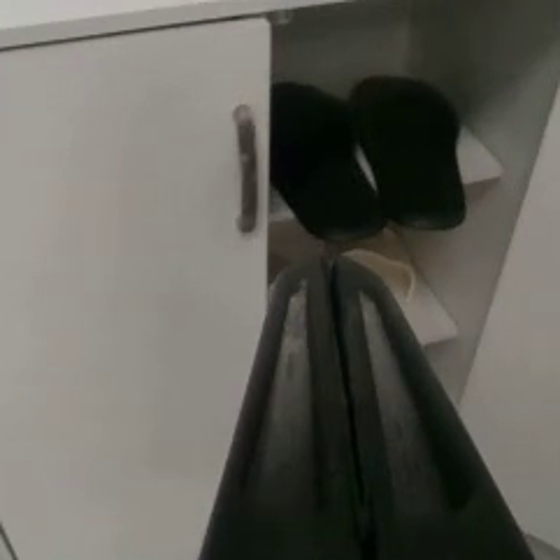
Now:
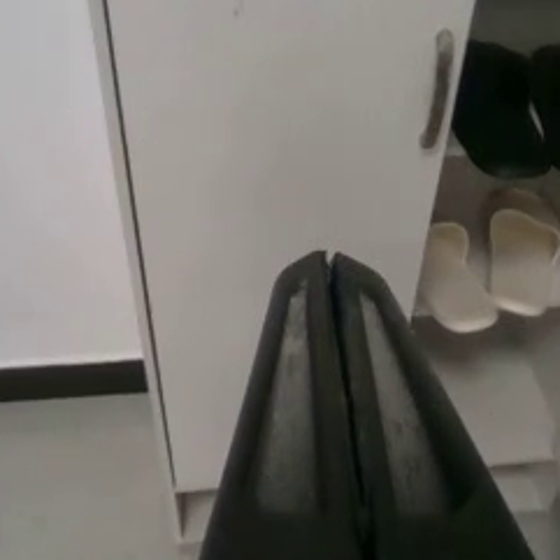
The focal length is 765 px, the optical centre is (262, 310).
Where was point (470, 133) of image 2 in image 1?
[295, 190]
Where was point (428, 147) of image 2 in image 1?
[248, 230]
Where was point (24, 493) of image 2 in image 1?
out of view
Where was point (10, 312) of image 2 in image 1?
out of view
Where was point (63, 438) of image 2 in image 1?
out of view
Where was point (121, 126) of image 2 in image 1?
out of view
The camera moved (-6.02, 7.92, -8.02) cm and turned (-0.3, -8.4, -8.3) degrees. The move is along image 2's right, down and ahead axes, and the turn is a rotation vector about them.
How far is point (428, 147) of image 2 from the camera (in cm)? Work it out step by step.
Same point in image 1: (248, 230)
Lens distortion: small
Without the rotation = (248, 230) rotated by (0.3, 8.4, 8.3) degrees = (372, 232)
Parallax in y = 232 − 147 = 85 px
Pixels from centre = 232 − 310 = -78 px
Depth = (focal length × move down − pixels from centre × move ahead) ÷ parallax = (765 × 7.92 − (-78) × (-8.02)) ÷ 85 = (6058.8 − 625.56) ÷ 85 = 5433.24 ÷ 85 = 63.9 cm
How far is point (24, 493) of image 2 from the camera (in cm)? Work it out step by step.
Same point in image 1: out of view, so can't triangulate
Estimated depth ≈ 119.2 cm
